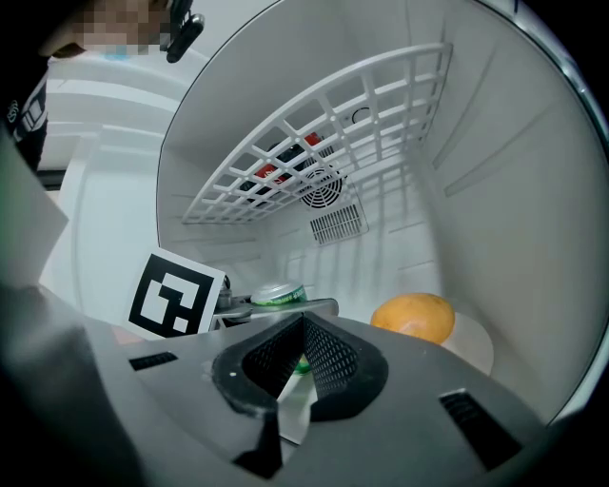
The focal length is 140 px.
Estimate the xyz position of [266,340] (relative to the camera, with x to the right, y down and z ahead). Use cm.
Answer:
(-2.0, 5.2, 6.7)

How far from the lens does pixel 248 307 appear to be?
11.3cm

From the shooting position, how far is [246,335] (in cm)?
7.1

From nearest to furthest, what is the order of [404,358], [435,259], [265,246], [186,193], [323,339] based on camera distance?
1. [404,358]
2. [323,339]
3. [435,259]
4. [186,193]
5. [265,246]

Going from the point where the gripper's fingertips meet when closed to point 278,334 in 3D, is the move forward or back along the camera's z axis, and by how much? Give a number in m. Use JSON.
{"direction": "back", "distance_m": 0.031}

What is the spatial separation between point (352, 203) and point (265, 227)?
0.655 ft

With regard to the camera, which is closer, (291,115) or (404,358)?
(404,358)

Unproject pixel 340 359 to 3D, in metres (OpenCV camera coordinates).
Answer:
(0.019, 0.062, 0.063)

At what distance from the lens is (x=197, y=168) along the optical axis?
0.733 ft

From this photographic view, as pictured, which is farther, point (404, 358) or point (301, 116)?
point (301, 116)

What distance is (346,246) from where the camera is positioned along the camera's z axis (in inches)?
9.44

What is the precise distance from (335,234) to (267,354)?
8.30 inches

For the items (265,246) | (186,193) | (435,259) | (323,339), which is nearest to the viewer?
(323,339)

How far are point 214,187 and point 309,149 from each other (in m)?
0.112

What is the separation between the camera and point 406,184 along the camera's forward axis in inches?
7.13

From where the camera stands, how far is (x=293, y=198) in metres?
0.251

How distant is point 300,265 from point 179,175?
0.287 meters

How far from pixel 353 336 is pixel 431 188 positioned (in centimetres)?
21.9

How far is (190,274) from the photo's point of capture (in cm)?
8.1

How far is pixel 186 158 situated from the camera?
8.01 inches

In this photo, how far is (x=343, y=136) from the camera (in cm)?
11.6

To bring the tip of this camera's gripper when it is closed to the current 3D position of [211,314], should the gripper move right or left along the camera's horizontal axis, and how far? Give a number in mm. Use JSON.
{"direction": "left", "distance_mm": 56}

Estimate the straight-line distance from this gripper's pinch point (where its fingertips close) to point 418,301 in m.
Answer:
0.118

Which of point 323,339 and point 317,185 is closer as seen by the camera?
point 323,339

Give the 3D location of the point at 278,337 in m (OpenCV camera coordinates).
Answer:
(-0.015, 0.055, 0.074)

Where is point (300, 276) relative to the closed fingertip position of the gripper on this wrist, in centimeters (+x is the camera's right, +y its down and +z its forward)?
(-0.2, 1.4, 18.3)

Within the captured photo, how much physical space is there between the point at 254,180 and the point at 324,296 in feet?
0.756
